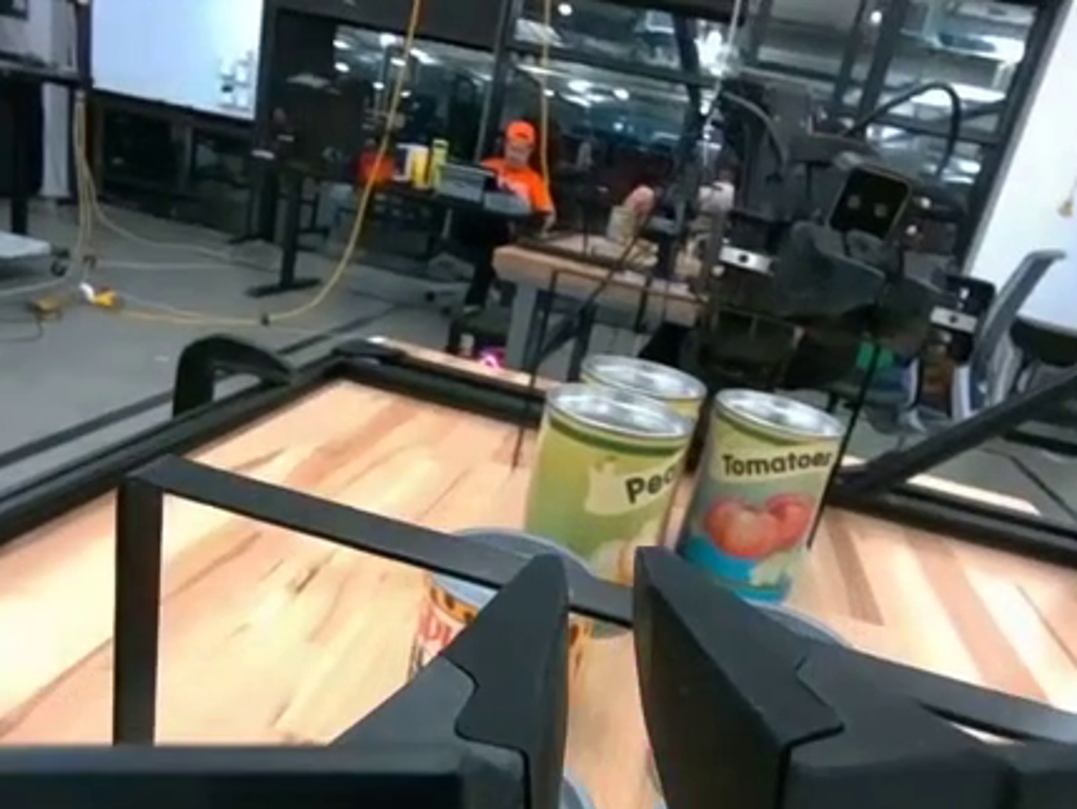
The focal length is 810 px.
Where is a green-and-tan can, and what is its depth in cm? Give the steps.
Pixel: (772, 449)
Endpoints: (699, 481), (818, 511)
Span in pixels = sqrt((818 - 699)^2 + (511 - 481)^2) = 123 px
Actual span: about 6.2 cm
Depth = focal length * actual span / span in pixels = 810 * 6.2 / 123 = 40.8 cm
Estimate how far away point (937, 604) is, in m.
0.581
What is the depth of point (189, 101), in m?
4.471
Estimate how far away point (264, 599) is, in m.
0.423
